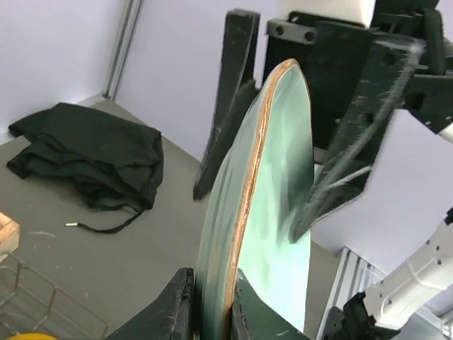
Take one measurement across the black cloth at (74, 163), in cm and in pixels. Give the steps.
Physical size: about 25.2 cm
Edge pixels: (26, 147), (156, 190)
Size in pixels = sqrt((156 - 26)^2 + (190 - 147)^2) = 137 px
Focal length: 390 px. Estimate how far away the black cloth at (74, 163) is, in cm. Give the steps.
Depth = focal length * physical size / size in pixels = 390 * 25.2 / 137 = 71.7 cm
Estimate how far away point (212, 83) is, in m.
0.894
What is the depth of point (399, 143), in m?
0.790
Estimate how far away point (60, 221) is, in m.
0.672
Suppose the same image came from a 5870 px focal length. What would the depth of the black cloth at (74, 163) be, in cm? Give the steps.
Depth = focal length * physical size / size in pixels = 5870 * 25.2 / 137 = 1079.7 cm
